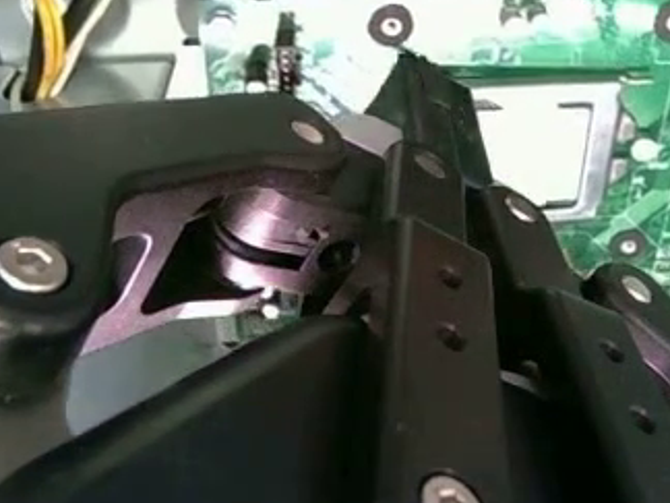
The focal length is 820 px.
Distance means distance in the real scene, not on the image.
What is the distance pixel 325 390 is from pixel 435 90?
8.6cm

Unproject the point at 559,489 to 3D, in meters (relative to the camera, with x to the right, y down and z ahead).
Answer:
(0.023, 0.024, 0.084)

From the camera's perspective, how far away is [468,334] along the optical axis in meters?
0.088

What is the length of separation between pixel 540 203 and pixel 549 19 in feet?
0.182

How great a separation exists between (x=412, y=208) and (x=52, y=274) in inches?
2.03

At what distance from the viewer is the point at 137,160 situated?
9.2 cm

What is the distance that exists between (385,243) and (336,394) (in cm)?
2.3

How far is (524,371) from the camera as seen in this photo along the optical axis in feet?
0.337

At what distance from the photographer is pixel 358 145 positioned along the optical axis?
0.131 m

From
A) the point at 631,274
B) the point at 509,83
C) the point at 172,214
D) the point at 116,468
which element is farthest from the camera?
the point at 509,83

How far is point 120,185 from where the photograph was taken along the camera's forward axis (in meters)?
0.087

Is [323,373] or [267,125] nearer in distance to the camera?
[323,373]

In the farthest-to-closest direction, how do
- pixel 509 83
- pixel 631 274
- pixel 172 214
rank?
pixel 509 83
pixel 631 274
pixel 172 214

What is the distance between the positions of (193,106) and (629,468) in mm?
67

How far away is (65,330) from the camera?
7.1 centimetres

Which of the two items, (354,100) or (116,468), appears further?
(354,100)

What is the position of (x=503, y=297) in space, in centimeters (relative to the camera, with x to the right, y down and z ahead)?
(2.3, 0.6, 11.2)

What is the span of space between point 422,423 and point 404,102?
85 millimetres

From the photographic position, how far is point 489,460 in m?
0.073

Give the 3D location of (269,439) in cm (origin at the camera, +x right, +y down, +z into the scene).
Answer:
(-0.6, 1.6, 7.4)

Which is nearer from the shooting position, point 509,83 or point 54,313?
point 54,313

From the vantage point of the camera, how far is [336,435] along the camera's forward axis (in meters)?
0.079

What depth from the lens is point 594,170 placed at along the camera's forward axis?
23.2 cm
